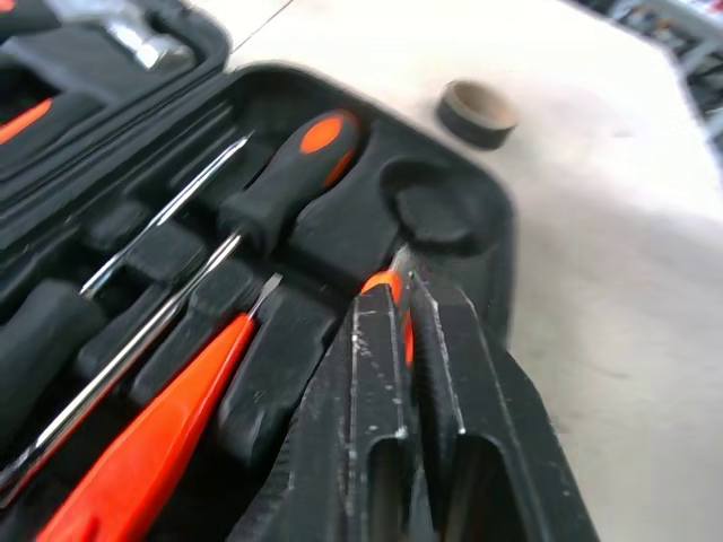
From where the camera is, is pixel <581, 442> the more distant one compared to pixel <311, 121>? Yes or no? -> no
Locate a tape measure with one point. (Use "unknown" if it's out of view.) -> unknown
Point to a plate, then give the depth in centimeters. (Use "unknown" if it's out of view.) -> unknown
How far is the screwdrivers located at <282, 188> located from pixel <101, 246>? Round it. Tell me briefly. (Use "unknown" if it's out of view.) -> Somewhere around 6 centimetres.
